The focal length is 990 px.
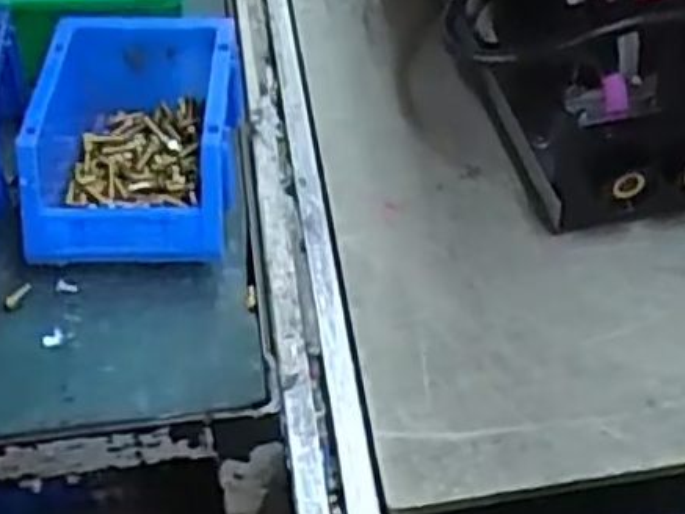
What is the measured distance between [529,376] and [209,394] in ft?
0.568

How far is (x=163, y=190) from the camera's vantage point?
592mm

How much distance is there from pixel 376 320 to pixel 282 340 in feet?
0.197

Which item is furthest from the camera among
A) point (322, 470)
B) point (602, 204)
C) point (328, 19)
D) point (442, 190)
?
point (328, 19)

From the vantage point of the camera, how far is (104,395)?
0.526 m

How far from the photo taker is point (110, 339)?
1.815 ft

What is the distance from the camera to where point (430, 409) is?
1.738 ft

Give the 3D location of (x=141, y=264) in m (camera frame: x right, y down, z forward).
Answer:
(-0.111, 0.004, 0.559)

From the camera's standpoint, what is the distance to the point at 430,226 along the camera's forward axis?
0.625 m

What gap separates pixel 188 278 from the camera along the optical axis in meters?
0.559

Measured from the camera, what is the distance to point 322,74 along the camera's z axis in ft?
2.423

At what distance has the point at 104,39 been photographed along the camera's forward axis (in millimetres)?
631

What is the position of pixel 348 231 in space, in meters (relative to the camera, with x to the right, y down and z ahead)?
(0.004, -0.016, 0.626)

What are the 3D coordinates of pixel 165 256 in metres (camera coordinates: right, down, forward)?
(-0.098, -0.001, 0.558)

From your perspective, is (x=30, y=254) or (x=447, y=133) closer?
(x=30, y=254)

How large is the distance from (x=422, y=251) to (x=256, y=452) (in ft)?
0.535

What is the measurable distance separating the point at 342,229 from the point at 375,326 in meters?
0.076

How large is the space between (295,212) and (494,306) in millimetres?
148

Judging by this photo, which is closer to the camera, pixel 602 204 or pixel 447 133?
pixel 602 204

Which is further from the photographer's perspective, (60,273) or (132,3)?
(132,3)

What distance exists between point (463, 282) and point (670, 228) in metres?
0.143

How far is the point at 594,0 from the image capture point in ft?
2.035

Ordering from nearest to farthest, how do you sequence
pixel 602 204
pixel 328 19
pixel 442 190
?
1. pixel 602 204
2. pixel 442 190
3. pixel 328 19
